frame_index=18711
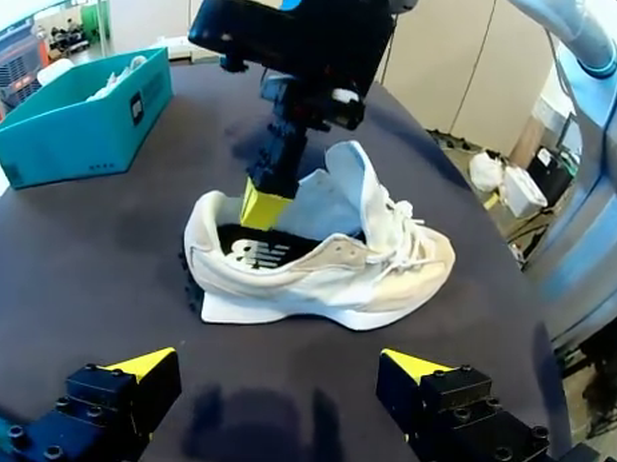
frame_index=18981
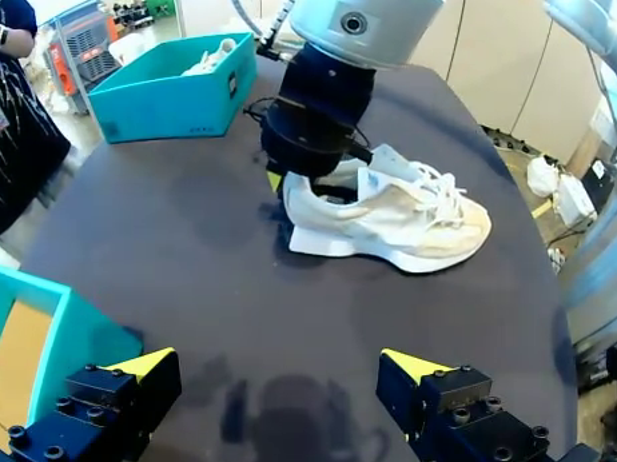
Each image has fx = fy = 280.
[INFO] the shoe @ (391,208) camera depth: 0.294 metres
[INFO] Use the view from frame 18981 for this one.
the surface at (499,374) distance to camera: 0.267 metres
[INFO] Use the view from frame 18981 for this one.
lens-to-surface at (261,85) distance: 0.681 metres
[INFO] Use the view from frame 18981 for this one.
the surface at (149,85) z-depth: 0.415 metres
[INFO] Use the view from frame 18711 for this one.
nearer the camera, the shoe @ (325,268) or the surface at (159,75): the shoe @ (325,268)
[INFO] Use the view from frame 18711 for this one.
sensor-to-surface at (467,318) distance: 0.302 metres
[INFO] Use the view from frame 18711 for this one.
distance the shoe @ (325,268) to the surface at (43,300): 0.334 metres
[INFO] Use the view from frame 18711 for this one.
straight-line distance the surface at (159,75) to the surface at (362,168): 0.560 metres
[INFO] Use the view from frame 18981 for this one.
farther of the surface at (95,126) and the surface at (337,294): the surface at (95,126)
